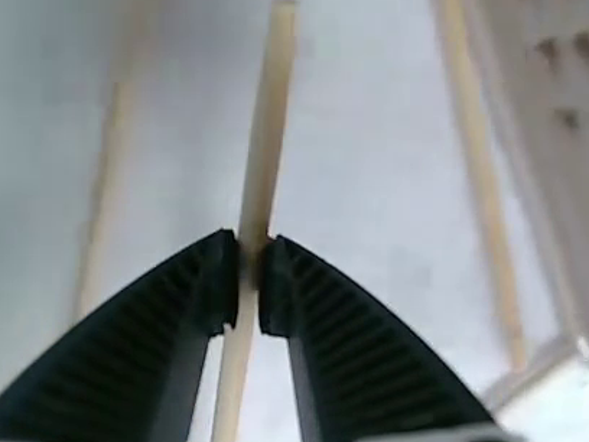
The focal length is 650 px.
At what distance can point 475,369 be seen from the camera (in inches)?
7.66

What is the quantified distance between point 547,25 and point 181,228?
0.106m

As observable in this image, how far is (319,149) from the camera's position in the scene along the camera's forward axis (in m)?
0.180

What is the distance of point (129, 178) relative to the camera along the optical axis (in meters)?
0.177

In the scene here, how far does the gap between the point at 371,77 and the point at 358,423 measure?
11.2 centimetres

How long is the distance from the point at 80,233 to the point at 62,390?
9.4cm

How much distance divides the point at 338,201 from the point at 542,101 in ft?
0.193

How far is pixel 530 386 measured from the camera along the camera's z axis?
0.645 feet

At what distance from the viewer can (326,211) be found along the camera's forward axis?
18.3 centimetres

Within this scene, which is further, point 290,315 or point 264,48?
point 264,48

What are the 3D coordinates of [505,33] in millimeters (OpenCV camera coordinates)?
(53, -47, 162)

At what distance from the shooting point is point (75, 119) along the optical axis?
0.173m

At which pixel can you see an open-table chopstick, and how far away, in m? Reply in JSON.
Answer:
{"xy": [107, 189], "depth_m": 0.177}

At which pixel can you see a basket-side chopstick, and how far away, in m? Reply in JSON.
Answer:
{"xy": [467, 117], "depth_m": 0.180}

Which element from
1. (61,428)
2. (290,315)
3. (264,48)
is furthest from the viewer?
(264,48)

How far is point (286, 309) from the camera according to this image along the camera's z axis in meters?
0.122

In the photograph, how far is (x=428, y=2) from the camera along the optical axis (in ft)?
0.573

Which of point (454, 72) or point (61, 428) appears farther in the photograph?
point (454, 72)

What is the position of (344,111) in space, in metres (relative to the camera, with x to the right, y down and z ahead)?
(0.014, -0.030, 0.178)

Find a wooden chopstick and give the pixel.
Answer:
(270, 117)
